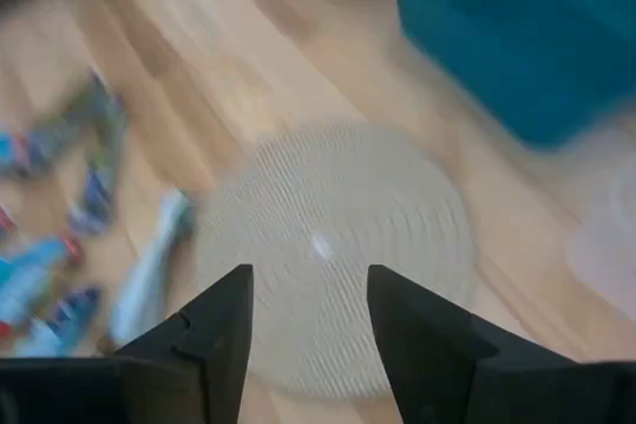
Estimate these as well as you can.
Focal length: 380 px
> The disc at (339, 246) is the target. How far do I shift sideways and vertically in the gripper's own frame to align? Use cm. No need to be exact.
3 cm right, 6 cm down
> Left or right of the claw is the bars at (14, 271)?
left
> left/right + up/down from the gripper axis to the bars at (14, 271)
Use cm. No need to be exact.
22 cm left, 10 cm down
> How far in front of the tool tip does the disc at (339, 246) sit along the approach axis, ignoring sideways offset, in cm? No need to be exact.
14 cm
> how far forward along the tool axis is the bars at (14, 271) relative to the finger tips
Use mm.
176 mm
